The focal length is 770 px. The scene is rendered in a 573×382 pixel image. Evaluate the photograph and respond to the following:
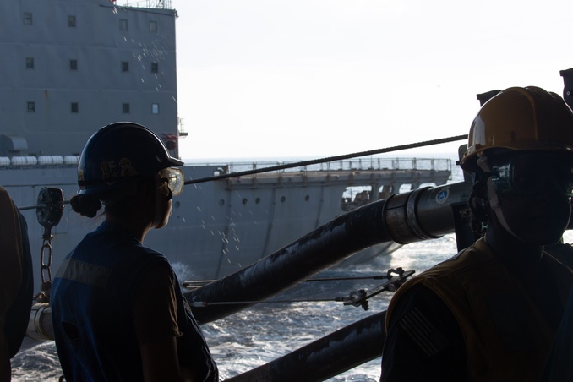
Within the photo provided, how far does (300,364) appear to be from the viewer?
4.10 metres

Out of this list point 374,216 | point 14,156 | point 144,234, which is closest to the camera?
point 144,234

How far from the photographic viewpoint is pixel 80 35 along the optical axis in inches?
921

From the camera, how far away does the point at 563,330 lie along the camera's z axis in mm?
1217

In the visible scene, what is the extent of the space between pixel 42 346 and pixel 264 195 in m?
8.15

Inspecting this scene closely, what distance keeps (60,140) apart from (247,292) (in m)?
19.7

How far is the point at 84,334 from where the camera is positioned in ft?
6.76

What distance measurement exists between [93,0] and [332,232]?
69.8 ft

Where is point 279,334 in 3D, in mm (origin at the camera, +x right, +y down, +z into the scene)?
(-206, 4079, 21894)

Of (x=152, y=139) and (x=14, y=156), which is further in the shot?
(x=14, y=156)

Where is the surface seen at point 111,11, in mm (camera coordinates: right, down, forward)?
(-5399, -5548, 23961)

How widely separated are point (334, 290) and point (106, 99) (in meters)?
10.4

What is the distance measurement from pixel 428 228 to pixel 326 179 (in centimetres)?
2162

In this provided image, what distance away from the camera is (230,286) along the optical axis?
479 centimetres

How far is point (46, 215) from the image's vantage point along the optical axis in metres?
3.91

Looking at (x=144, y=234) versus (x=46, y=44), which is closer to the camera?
(x=144, y=234)

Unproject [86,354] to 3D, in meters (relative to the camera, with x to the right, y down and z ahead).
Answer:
(-0.54, 0.44, 2.07)

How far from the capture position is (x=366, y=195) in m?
27.1

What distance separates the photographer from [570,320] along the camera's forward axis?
120 centimetres

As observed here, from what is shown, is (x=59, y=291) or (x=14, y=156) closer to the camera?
(x=59, y=291)

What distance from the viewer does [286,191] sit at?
81.1ft

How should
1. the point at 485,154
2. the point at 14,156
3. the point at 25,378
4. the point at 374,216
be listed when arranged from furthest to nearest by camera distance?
the point at 14,156 > the point at 25,378 > the point at 374,216 > the point at 485,154

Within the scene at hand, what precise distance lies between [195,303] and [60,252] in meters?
16.7
